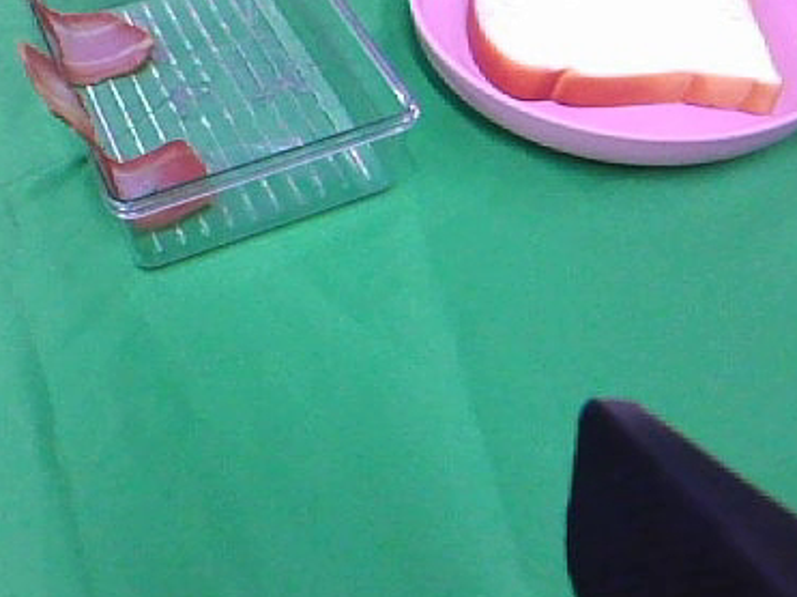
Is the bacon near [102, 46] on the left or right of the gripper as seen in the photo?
left
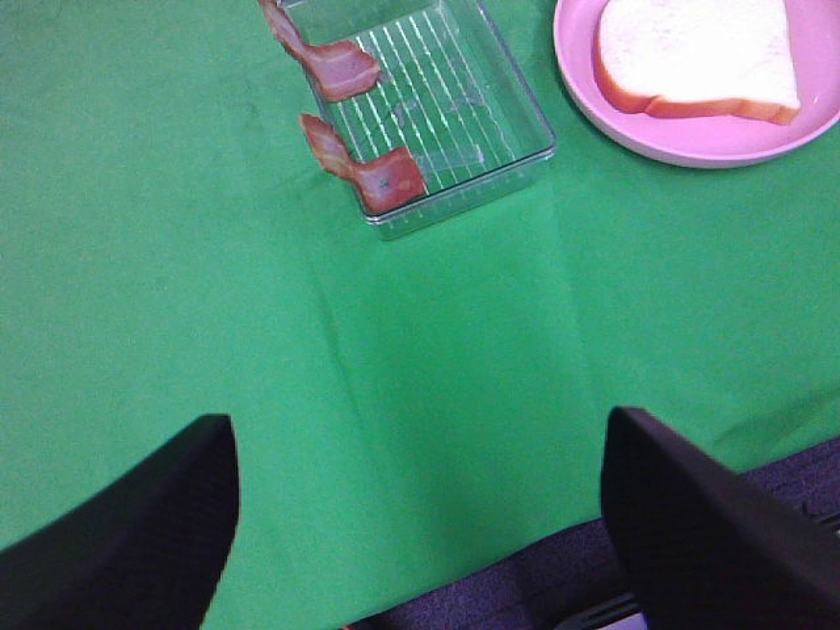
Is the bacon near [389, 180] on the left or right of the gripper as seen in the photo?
left
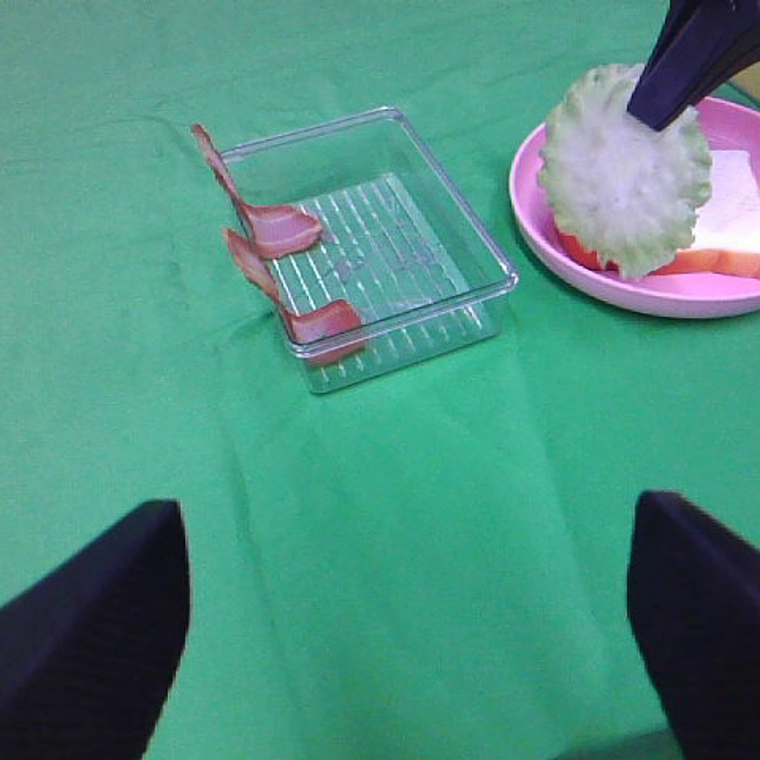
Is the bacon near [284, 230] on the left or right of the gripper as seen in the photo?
left
